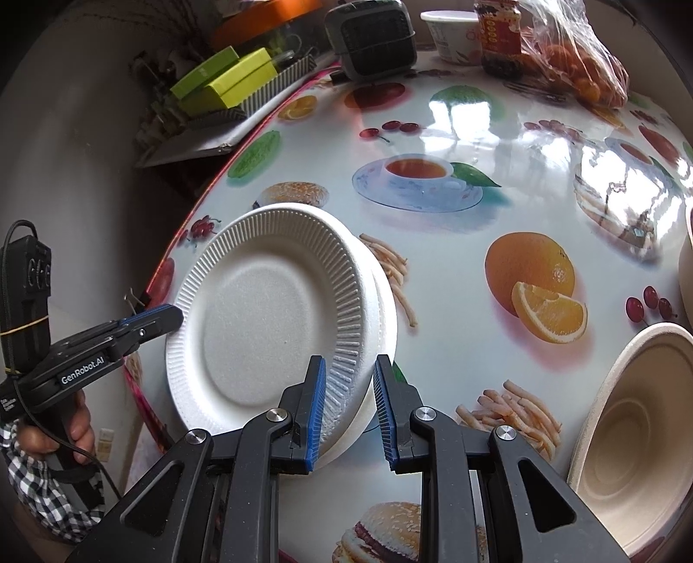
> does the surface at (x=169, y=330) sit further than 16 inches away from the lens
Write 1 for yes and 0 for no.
0
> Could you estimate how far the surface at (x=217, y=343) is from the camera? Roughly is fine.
~0.17 metres
